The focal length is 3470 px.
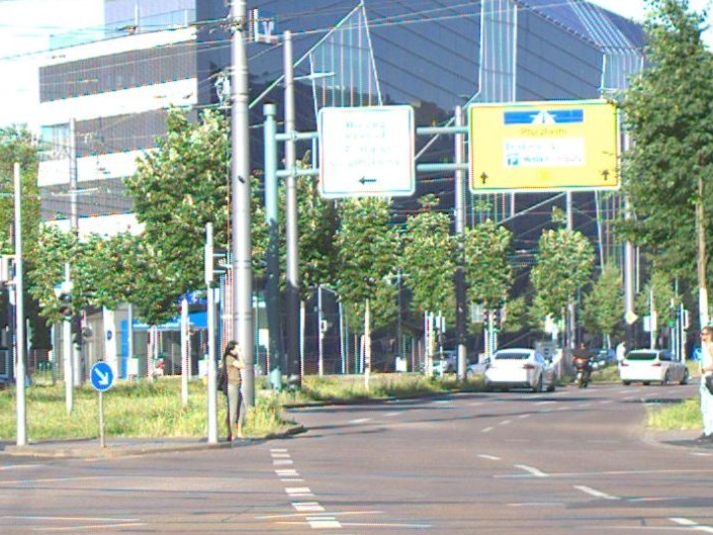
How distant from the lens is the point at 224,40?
166ft

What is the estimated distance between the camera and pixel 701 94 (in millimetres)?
62096

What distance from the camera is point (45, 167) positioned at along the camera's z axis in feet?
182

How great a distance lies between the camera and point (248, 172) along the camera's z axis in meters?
71.5

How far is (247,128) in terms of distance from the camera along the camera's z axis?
71639 millimetres

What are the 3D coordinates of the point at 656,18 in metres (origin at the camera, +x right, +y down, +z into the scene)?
(5.40, -4.44, 62.83)

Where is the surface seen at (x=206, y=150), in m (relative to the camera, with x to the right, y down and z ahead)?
(-3.07, -2.38, 71.00)

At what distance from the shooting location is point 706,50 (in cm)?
6241

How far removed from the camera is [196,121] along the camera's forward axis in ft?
236

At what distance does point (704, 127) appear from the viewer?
62.7 metres

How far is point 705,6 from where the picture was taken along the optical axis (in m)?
62.7
